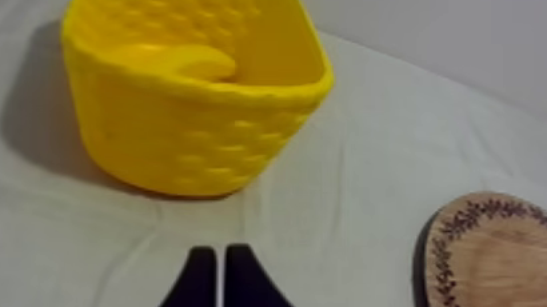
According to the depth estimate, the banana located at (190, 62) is 0.511 meters from the camera.
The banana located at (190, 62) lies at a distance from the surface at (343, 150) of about 0.178 meters.
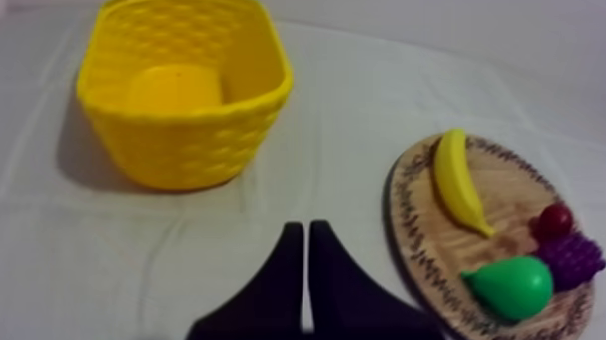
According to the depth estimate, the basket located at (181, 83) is 0.462 meters from the camera.
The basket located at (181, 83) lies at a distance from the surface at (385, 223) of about 0.299 meters.
